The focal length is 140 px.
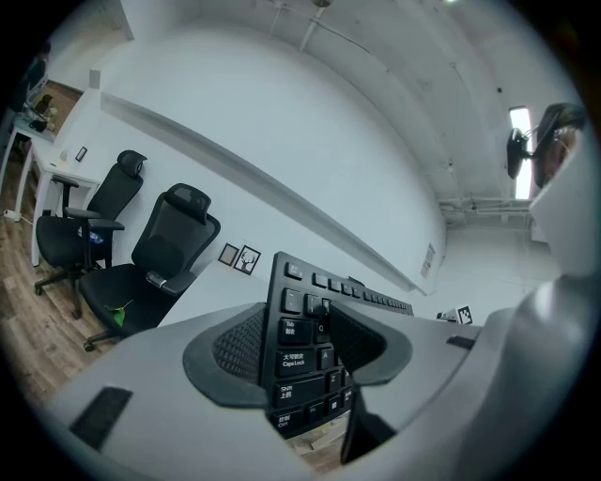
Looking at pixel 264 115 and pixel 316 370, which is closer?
pixel 316 370

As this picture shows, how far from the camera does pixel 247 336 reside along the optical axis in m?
0.071

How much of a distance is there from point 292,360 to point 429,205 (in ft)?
4.918

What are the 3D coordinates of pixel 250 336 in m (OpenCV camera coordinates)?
(-0.030, 0.059, 0.073)

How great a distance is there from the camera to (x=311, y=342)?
0.091 meters

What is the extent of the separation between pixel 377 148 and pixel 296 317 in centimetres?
99.4

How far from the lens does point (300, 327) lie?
93 millimetres

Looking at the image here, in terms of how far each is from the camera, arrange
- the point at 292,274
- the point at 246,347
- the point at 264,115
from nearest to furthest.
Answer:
the point at 246,347 < the point at 292,274 < the point at 264,115

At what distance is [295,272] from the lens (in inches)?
4.22

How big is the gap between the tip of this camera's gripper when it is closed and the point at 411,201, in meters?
1.209

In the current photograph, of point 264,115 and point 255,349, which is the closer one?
point 255,349

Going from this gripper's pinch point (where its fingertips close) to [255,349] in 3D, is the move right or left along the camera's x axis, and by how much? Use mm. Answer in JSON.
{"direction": "left", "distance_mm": 36}

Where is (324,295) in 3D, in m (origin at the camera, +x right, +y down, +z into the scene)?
(0.020, 0.047, 0.111)

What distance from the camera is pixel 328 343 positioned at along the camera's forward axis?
0.096m

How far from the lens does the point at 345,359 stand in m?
0.074

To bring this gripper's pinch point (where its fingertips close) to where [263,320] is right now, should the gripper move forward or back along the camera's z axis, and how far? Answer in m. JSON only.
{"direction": "back", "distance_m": 0.023}

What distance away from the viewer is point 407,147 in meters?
0.756

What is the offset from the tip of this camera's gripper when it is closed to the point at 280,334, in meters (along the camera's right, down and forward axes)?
(-0.021, 0.011, -0.026)

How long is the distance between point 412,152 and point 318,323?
1.270 m

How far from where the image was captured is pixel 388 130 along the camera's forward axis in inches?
27.19

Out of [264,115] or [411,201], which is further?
[411,201]

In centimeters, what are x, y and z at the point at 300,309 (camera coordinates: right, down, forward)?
(0.0, 5.2, 9.8)

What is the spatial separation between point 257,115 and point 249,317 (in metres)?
0.774

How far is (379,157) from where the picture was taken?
73.9cm

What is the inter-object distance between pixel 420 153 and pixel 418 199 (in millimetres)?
365

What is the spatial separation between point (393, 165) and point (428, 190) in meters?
0.495

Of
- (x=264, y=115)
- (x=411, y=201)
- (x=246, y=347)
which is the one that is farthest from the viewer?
(x=411, y=201)
